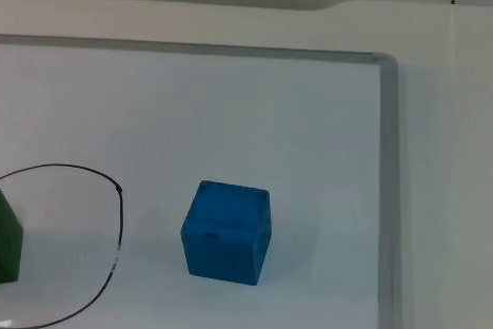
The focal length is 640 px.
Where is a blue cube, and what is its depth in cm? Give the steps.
Location: (227, 231)
Edge pixels: (218, 279), (234, 184)
Apparent span = √((234 − 218)² + (279 − 184)²) = 96 px
Physical span ≈ 6.9 cm
Depth = focal length × physical span / apparent span = 640 × 6.9 / 96 = 46.0 cm
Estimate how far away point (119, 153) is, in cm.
54.9
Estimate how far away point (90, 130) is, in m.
0.57
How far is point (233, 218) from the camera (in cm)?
43.1
